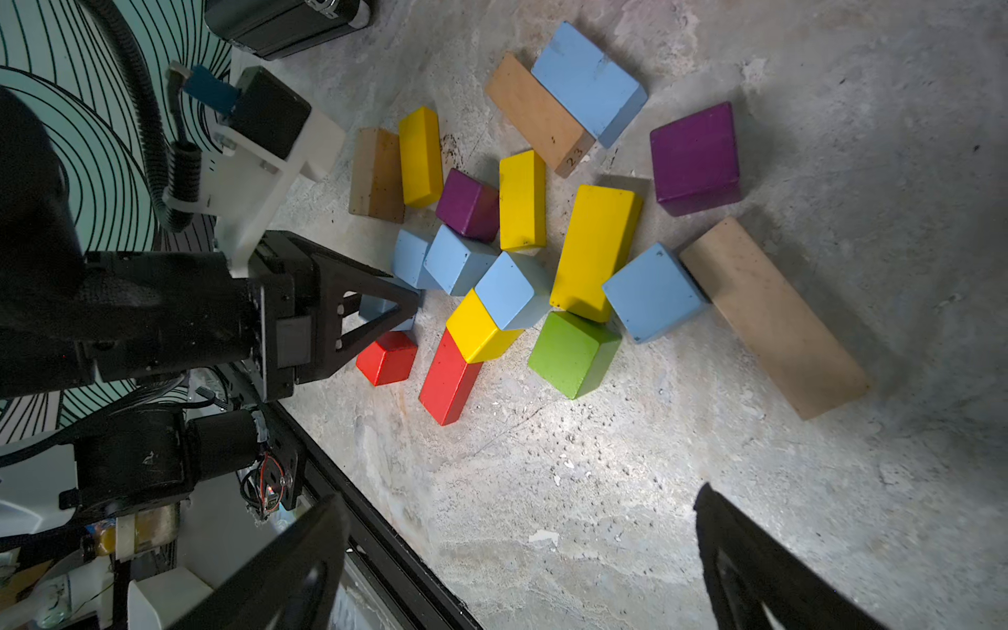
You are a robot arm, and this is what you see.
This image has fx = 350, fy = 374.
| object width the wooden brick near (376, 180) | 37 mm |
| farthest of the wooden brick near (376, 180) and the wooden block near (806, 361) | the wooden brick |
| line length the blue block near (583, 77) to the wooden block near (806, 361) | 155 mm |
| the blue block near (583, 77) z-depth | 180 mm |
